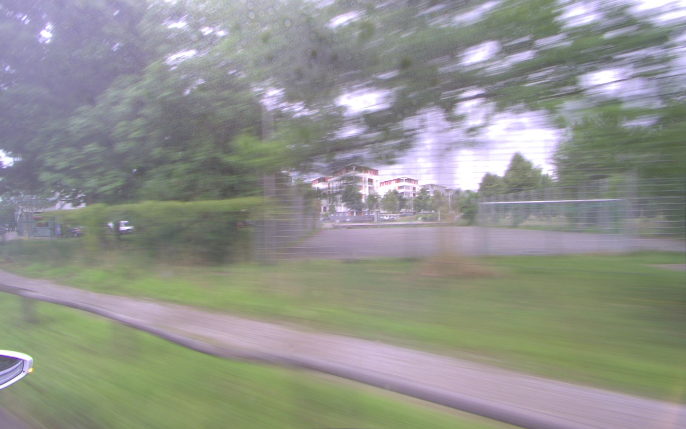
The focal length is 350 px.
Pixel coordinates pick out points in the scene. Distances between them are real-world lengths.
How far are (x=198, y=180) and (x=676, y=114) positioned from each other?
43.4ft

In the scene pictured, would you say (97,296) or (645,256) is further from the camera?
(645,256)

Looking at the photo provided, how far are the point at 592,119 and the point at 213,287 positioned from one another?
7528mm

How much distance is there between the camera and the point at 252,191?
12560 mm

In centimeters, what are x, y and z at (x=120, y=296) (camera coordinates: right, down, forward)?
(-450, 146, 707)

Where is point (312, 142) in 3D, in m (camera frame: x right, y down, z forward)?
(-0.72, -1.74, 8.13)

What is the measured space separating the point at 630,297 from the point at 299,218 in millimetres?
22686

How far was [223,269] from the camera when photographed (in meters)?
11.0

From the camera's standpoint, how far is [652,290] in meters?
6.63

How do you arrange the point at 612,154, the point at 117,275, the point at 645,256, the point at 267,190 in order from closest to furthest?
1. the point at 612,154
2. the point at 117,275
3. the point at 645,256
4. the point at 267,190

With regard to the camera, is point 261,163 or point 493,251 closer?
point 261,163

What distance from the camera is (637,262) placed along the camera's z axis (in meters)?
10.8

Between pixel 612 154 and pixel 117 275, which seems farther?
pixel 117 275

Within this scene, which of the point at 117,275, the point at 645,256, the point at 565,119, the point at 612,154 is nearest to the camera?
the point at 565,119

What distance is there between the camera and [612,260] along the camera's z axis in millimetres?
11187

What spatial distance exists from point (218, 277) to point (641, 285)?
372 inches

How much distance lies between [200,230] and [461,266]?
783cm

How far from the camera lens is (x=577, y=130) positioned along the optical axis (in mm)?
5202

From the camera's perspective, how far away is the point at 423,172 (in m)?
12.5

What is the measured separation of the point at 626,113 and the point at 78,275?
12.1 meters

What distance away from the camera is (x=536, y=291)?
6628 mm

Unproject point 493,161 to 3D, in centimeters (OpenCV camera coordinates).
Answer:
(532, -204, 1244)

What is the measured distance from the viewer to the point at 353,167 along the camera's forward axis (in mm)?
8655
